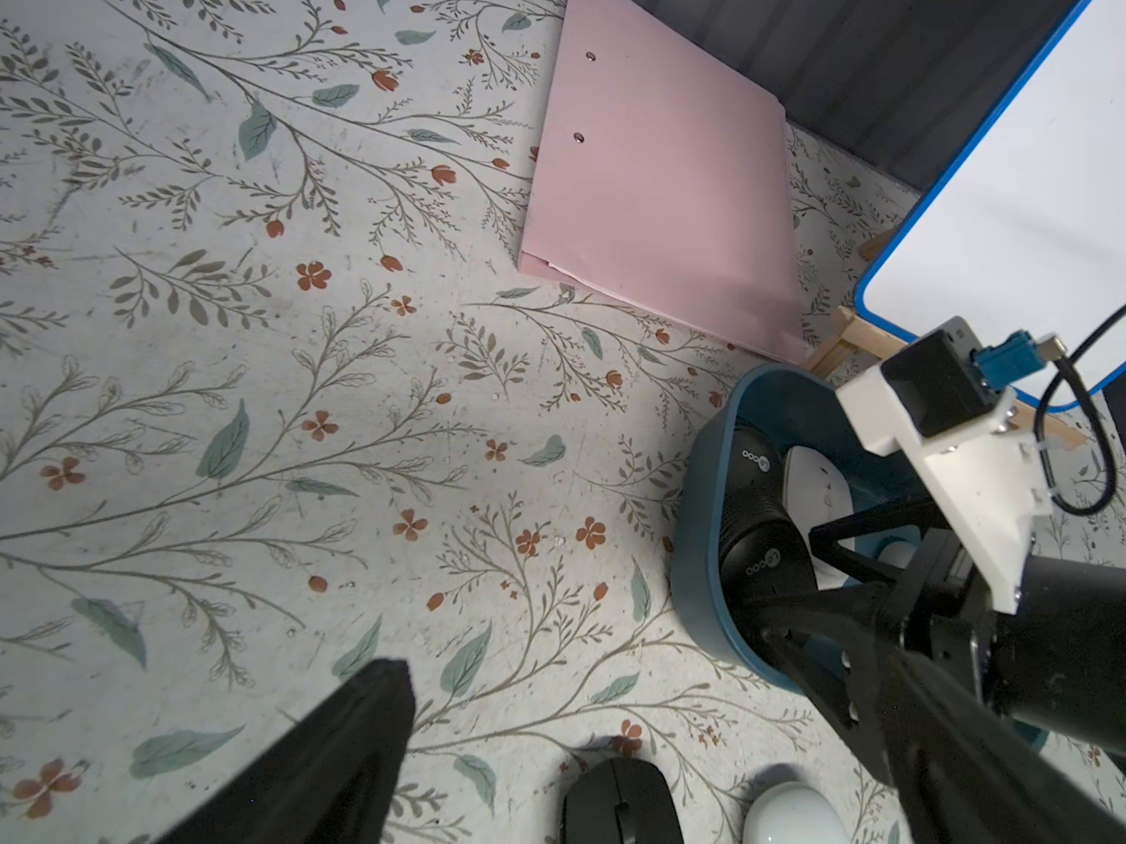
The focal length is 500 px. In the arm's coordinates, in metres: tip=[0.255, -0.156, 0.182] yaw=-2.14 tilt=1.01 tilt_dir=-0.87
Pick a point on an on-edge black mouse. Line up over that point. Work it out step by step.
On-edge black mouse: at (618, 808)
Spot straight below the gripper: (486, 673)
Gap right in the image ≈ 0.060 m
Gap up in the image ≈ -0.049 m
Image right, in the arm's axes = (cos(yaw), sin(yaw)) = (cos(-2.14), sin(-2.14)) = (-0.539, -0.842)
Image up, in the arm's axes = (-sin(yaw), cos(yaw)) = (0.842, -0.539)
Move = gap right × image right + gap up × image up = 0.060 × (-0.539, -0.842) + (-0.049) × (0.842, -0.539) = (-0.074, -0.024) m
Target = tip + move = (0.255, -0.156) + (-0.074, -0.024) = (0.181, -0.180) m
Length of the move = √((-0.074)² + (-0.024)²) = 0.078 m
Lined up before the move (within 0.02 m)? 0.078 ≥ 0.02, so no
